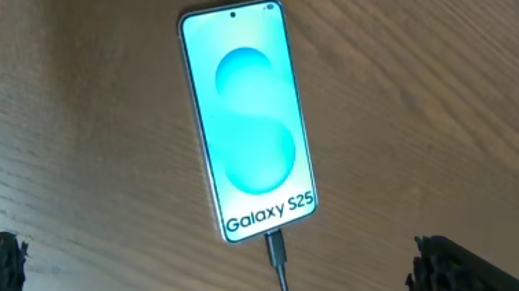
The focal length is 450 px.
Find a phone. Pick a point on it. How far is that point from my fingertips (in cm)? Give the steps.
Where the fingertips would meet: at (213, 261), depth ≈ 9.5 cm
Phone: at (234, 35), depth ≈ 27.1 cm
Ahead = object depth − fingertip depth = 27.1 − 9.5 = 17.6 cm
Right of the fingertips ≈ 1.1 cm
Down from the fingertips ≈ -7.6 cm
Distance = √(ahead² + right² + down²) = √(17.6² + 1.1² + (-7.6)²) = 19.2 cm
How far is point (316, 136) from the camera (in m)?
0.309
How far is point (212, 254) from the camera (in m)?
0.284
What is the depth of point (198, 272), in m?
0.281
